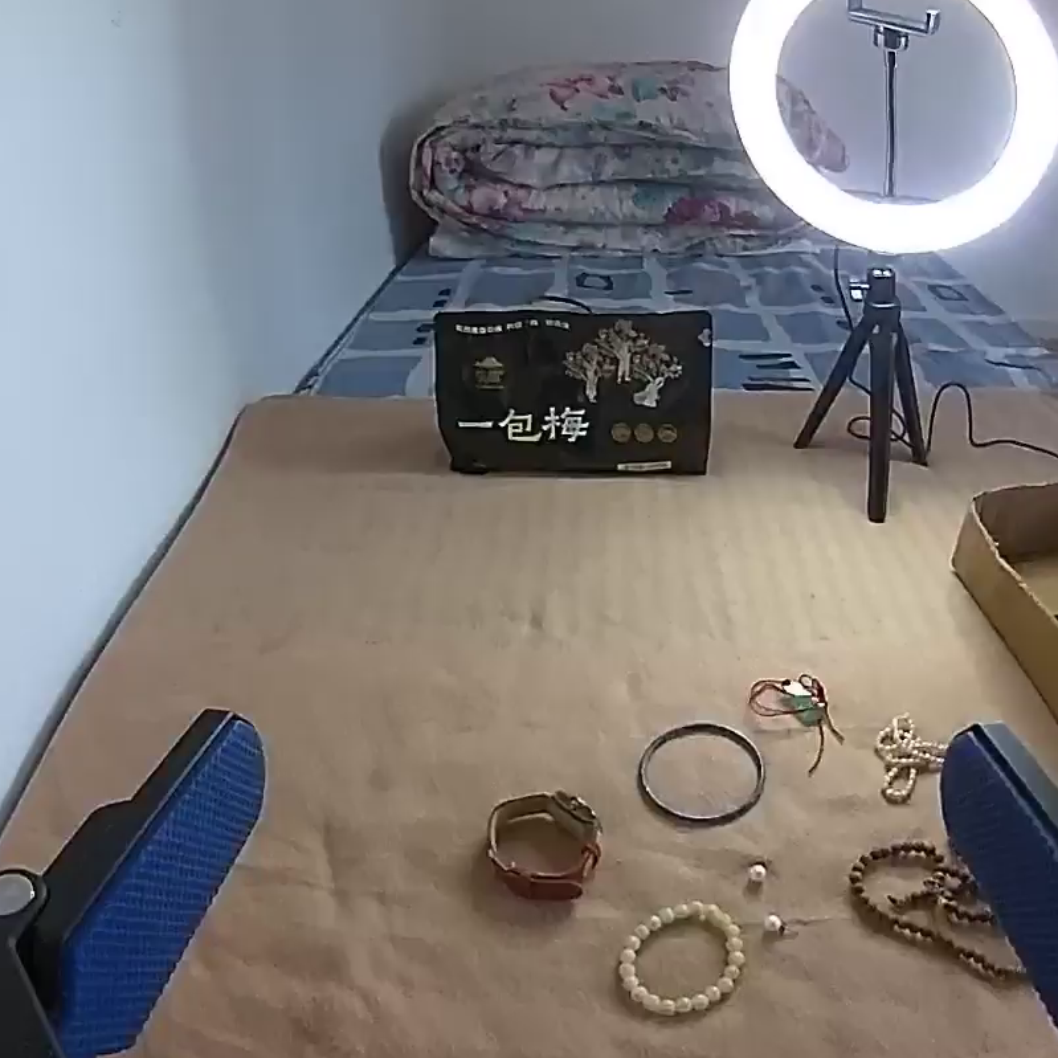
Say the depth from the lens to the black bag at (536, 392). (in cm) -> Depth: 69.2 cm.
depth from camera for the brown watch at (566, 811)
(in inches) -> Somewhere near 15.7 in.
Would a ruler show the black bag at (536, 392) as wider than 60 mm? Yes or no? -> Yes.
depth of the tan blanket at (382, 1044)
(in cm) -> 29.9 cm.
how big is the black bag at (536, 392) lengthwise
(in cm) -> I'd say 23.4 cm.
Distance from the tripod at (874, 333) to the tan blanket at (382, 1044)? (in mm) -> Just about 610 mm.
